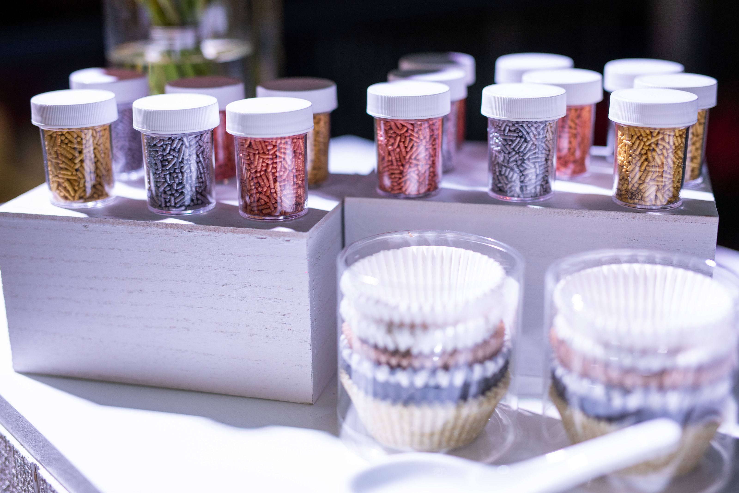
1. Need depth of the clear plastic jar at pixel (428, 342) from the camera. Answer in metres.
0.460 m
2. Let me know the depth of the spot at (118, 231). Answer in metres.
0.535 m
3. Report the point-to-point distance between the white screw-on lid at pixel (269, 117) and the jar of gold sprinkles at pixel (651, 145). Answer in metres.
0.175 m
